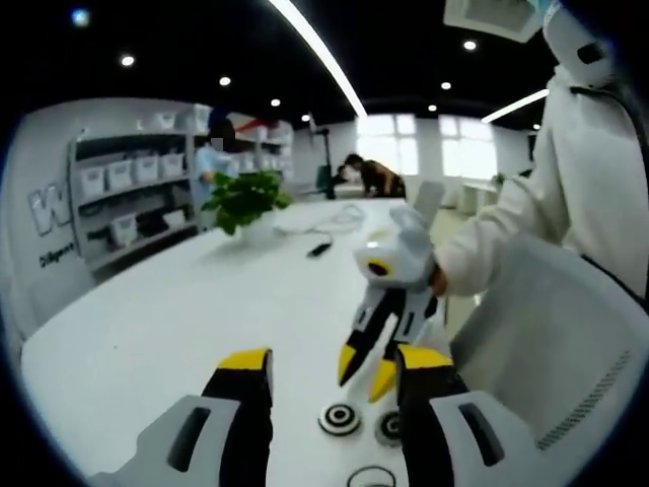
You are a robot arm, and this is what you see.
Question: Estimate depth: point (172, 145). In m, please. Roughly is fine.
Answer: Approx. 1.9m.

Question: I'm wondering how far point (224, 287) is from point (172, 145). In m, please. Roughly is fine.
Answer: Approx. 2.6m.

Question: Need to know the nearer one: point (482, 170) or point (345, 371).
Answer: Point (345, 371).

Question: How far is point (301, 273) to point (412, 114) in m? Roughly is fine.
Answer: Approx. 5.3m.

